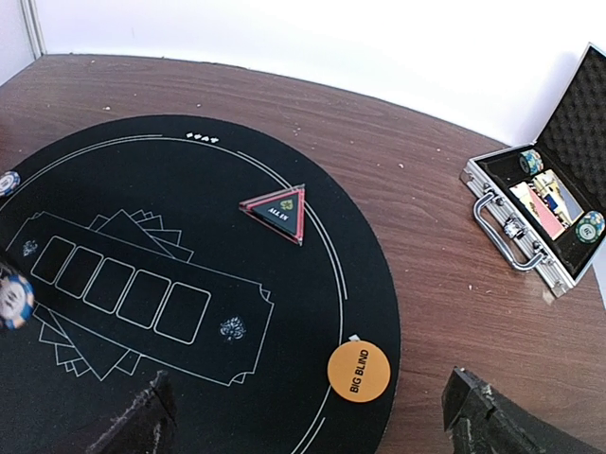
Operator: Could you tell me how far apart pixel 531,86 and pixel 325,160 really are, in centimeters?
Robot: Estimated: 39.0 cm.
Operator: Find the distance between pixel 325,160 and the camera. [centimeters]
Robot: Its depth is about 36.7 cm.
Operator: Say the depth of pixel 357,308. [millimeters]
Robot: Roughly 256 mm.
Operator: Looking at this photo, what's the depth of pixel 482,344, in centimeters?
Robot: 25.0 cm from the camera.
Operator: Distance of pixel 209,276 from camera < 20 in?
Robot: yes
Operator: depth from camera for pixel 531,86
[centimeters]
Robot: The camera is 41.3 cm from pixel 531,86.
